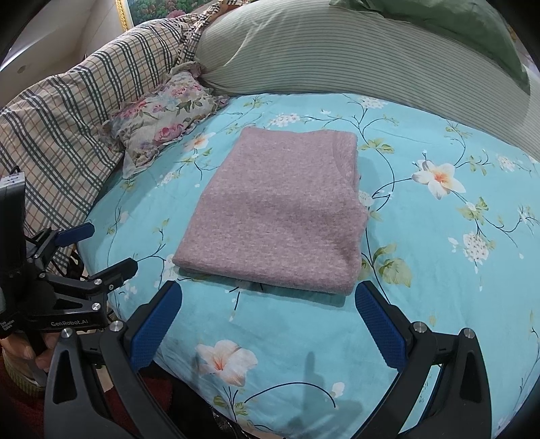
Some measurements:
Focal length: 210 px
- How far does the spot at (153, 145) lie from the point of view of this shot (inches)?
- roughly 20.3 inches
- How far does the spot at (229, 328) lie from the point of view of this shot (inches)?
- roughly 7.6 inches
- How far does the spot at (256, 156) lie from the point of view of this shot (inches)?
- roughly 12.6 inches
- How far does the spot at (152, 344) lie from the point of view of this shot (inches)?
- roughly 2.8 inches
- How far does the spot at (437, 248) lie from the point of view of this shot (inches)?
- roughly 7.5 inches
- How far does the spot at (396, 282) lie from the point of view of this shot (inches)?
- roughly 7.4 inches
